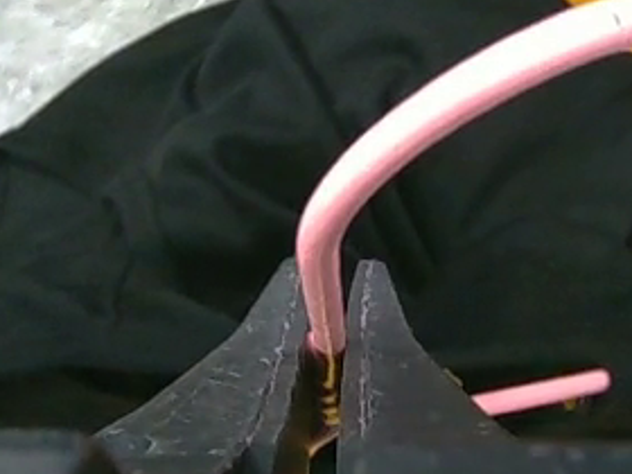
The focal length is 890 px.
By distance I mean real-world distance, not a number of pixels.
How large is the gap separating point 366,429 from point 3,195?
35.3 centimetres

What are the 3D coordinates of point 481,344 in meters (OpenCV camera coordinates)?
(0.051, 0.033, 0.274)

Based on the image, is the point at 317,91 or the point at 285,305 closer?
the point at 285,305

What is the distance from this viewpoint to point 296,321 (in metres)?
0.113

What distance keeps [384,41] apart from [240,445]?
0.807 ft

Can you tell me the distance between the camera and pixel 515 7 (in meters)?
0.309

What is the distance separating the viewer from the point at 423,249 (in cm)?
32.2

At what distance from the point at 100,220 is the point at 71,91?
9.7 cm

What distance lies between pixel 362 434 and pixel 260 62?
0.257m

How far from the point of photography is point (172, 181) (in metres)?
0.318

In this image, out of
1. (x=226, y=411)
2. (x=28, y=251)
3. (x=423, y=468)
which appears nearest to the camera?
(x=423, y=468)

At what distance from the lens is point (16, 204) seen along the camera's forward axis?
1.312 ft

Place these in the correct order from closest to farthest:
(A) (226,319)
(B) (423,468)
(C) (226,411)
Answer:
(B) (423,468) < (C) (226,411) < (A) (226,319)

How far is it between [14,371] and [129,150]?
0.378 ft

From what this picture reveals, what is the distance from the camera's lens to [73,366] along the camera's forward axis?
0.321 m

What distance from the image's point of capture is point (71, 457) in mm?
36

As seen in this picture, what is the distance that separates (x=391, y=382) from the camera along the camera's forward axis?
9.2 cm

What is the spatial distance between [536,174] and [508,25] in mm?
55

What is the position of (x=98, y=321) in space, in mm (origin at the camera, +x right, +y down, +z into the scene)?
(-76, 29, 317)

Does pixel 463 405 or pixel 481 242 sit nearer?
pixel 463 405

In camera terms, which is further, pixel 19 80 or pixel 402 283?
pixel 19 80

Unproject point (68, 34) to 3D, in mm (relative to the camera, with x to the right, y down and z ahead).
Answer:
(-117, -96, 422)

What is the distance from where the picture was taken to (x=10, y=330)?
1.039 feet
